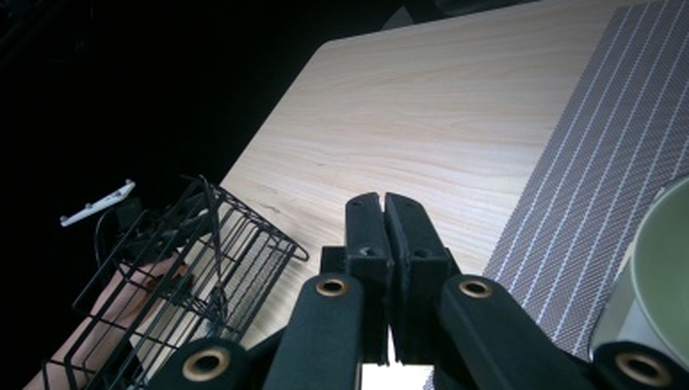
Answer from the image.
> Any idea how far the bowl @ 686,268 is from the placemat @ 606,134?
about 136 mm
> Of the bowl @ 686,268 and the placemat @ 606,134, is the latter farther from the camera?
yes
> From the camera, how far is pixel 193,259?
about 580 mm
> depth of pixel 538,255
about 282 mm
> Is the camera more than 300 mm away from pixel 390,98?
yes
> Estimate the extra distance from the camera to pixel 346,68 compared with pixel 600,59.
about 287 mm
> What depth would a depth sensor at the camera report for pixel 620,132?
about 297 mm
